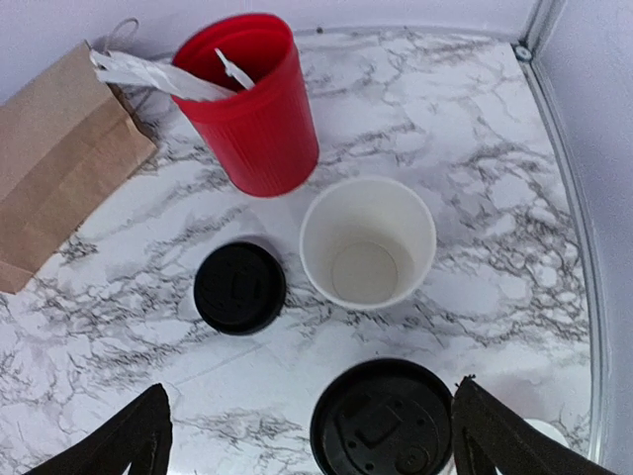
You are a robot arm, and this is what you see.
Operator: Direction check: does moving the brown paper bag located at (x=71, y=142) to the black lid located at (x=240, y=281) mean going left or right in the image?
Robot: Right.
Operator: If the brown paper bag located at (x=71, y=142) is your reference, is the black lid up or down in this image?
Robot: Down.
